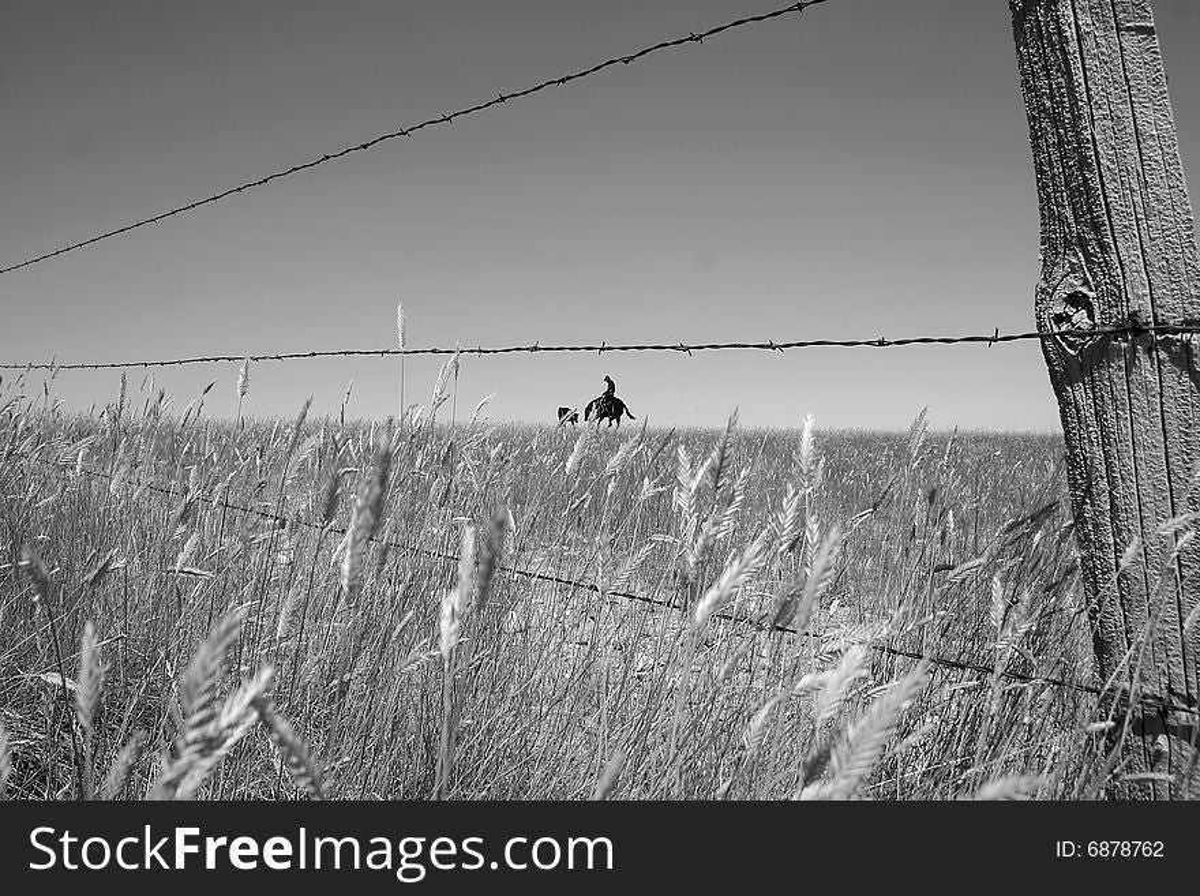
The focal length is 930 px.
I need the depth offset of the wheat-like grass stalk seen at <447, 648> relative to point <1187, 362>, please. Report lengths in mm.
-250 millimeters.
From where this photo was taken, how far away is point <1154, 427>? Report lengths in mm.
802 millimeters or so.
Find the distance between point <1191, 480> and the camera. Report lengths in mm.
The camera is 787 millimeters from point <1191, 480>.
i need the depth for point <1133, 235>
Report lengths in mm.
Depth: 806 millimeters.
